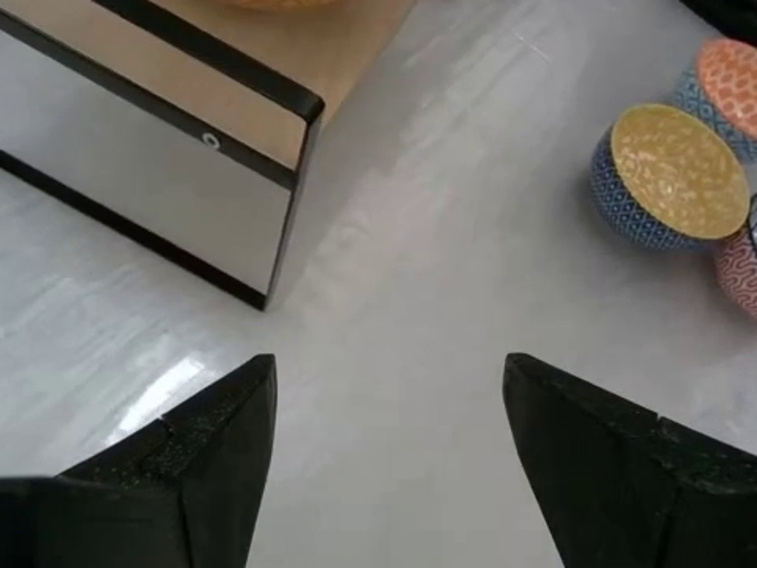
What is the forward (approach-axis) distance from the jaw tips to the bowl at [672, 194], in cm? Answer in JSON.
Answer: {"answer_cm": 31.6}
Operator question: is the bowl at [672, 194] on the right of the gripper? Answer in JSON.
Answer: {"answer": true}
